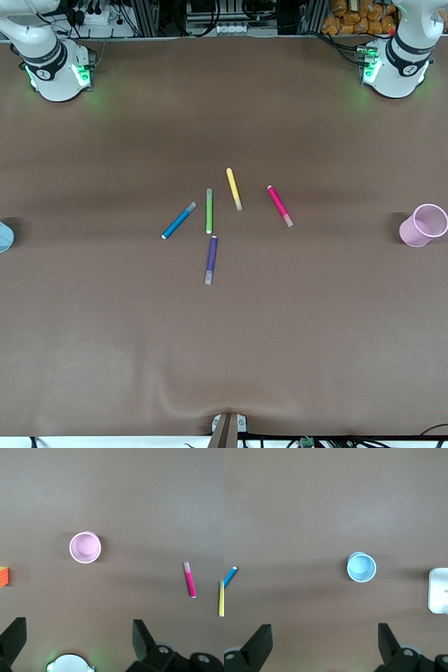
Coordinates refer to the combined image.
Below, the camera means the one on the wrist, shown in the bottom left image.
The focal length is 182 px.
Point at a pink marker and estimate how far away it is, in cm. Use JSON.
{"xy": [190, 579], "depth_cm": 61.2}
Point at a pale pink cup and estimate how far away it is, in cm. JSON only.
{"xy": [85, 547], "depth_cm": 59.9}
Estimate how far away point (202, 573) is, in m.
0.614
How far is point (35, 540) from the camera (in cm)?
61.6
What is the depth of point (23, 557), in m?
0.631
